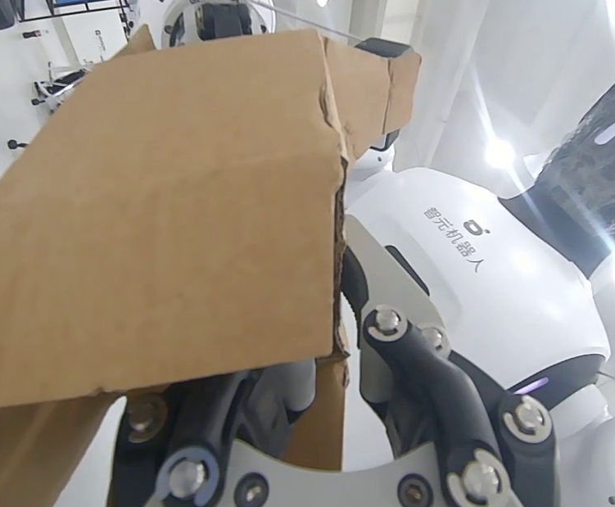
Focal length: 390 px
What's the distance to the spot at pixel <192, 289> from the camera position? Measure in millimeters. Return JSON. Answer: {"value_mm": 75}
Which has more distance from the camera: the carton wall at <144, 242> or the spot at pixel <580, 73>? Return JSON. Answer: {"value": "spot at pixel <580, 73>"}
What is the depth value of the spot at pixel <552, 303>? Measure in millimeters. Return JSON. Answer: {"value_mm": 342}
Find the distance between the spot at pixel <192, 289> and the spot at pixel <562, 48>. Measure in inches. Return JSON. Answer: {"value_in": 202.4}
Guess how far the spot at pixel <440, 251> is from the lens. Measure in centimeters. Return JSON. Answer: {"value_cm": 34.8}
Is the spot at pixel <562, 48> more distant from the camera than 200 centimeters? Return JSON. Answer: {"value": true}
